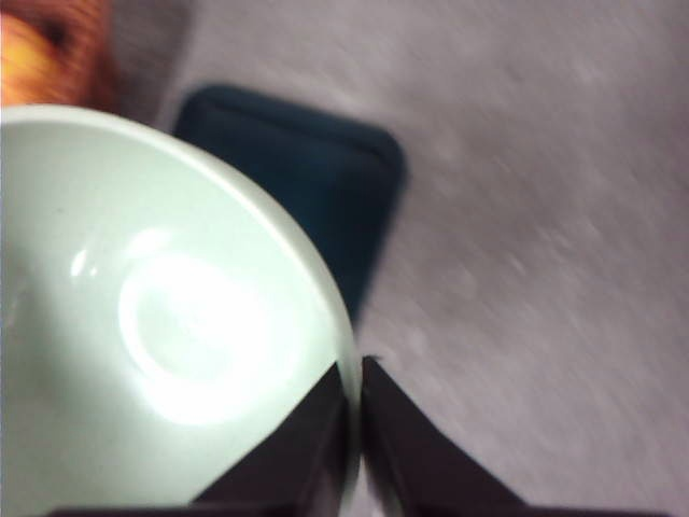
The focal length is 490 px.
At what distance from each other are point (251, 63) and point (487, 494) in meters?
0.321

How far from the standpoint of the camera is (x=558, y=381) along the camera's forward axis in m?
0.264

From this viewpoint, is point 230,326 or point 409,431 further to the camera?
point 230,326

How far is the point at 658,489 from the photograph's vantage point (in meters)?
0.247

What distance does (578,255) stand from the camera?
0.270 meters

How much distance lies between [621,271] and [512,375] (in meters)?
0.081

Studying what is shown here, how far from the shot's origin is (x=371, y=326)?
0.288 m

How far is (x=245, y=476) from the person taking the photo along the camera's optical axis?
0.073 m

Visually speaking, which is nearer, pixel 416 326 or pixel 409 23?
pixel 416 326

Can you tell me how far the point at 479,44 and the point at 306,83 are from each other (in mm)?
111

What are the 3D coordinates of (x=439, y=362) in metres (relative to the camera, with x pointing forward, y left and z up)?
(0.278, -0.049, -0.060)

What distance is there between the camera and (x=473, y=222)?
0.285m

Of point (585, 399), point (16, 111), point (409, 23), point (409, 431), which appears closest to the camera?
point (409, 431)

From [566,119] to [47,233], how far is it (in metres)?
0.263

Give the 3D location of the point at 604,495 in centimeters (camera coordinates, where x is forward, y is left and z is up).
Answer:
(25.2, -12.9, -12.3)

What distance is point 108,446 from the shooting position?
0.151 metres

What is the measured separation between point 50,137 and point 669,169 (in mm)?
287

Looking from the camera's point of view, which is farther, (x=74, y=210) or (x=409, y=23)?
(x=409, y=23)

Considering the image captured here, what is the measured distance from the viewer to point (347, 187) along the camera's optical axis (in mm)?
300

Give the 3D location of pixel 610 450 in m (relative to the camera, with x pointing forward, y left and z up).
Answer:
(0.254, -0.134, -0.101)

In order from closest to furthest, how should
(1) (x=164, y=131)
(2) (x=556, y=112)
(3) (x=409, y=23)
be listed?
(2) (x=556, y=112) → (3) (x=409, y=23) → (1) (x=164, y=131)

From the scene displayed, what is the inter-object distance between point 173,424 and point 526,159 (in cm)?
23.1

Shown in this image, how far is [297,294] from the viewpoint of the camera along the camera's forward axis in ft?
0.432
